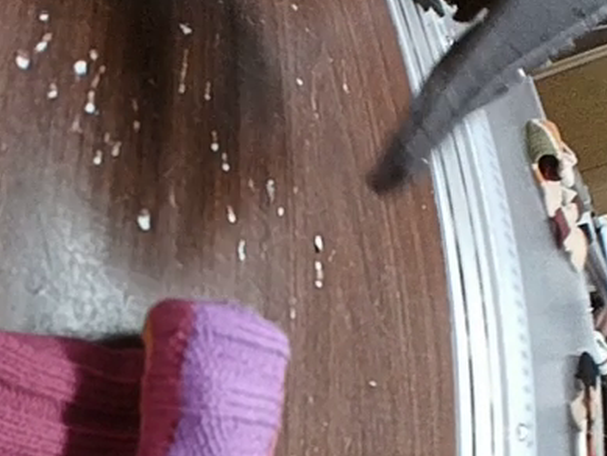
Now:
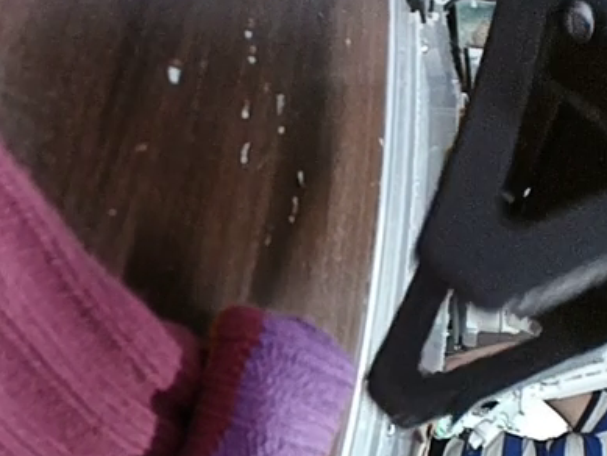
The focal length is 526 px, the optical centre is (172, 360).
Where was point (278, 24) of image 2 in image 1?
[248, 118]
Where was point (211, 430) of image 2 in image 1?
moved
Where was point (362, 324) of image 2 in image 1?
[453, 343]
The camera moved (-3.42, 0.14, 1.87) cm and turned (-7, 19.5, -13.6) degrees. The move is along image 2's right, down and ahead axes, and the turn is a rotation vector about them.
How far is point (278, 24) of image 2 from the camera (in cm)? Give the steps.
Same point in image 1: (248, 118)
Lens distortion: too large to triangulate
Depth by eye ~ 11.7 cm
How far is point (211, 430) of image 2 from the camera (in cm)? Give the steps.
Same point in image 1: it moved, so can't triangulate
Depth by eye ~ 7.8 cm
